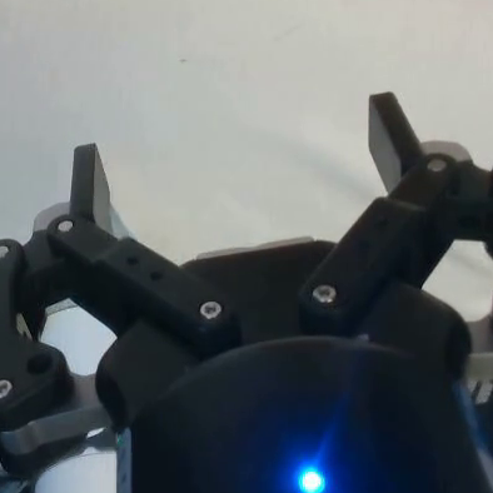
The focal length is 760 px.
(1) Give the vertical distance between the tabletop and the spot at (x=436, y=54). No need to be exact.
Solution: 0 millimetres
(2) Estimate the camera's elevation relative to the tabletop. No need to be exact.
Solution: 470 millimetres
